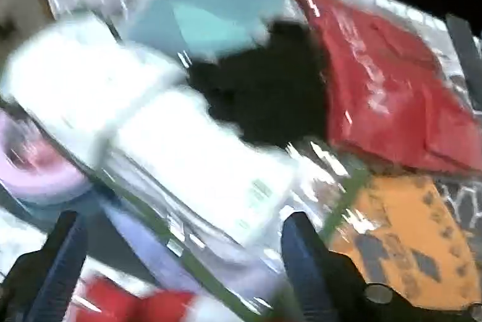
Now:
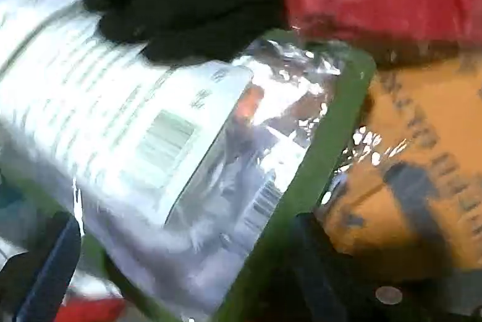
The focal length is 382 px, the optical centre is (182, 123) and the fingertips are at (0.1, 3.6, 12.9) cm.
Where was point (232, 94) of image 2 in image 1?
[294, 176]
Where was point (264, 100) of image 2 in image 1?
[301, 181]
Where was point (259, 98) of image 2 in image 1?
[299, 179]
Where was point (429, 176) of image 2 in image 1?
[382, 244]
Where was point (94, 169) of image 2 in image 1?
[200, 203]
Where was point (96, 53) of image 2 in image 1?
[207, 126]
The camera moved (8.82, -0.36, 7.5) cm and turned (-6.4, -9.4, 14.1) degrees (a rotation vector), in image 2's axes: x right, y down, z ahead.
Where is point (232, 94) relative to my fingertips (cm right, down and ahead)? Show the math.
In image 1: (294, 176)
Lens distortion: small
Corrected for the turn = (294, 176) rotated by (6.4, 9.4, -14.1) degrees = (370, 97)
Parallax in x = 370 - 232 = 138 px
Pixels from centre = 370 - 182 = 188 px
Depth = (focal length * move right - pixels from centre * move ahead) / parallax = (382 * 8.82 - 188 * 7.5) / 138 = (3369.24 - 1410) / 138 = 1959.24 / 138 = 14.2 cm
Right of the camera = (x - centre x) * depth / focal length = (232 - 182) * 14.2 / 382 = 1.9 cm
Down from the camera = (y - centre y) * depth / focal length = (94 - 123) * 14.2 / 382 = -1.1 cm
From the fingertips = (right, down, depth) - fingertips = (1.9, -1.1, 14.2) - (0.1, 3.6, 12.9) = (1.8, -4.7, 1.3) cm
Between the fingers? no
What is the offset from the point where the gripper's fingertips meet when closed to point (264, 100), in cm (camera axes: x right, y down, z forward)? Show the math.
In image 1: (301, 181)
Lens distortion: too large to triangulate
Depth by eye ~ 13.9 cm
Right of the camera = (x - centre x) * depth / focal length = (264 - 182) * 13.9 / 382 = 3.0 cm
Down from the camera = (y - centre y) * depth / focal length = (100 - 123) * 13.9 / 382 = -0.8 cm
From the fingertips = (right, down, depth) - fingertips = (3.0, -0.8, 13.9) - (0.1, 3.6, 12.9) = (2.9, -4.4, 1.0) cm
Between the fingers? no
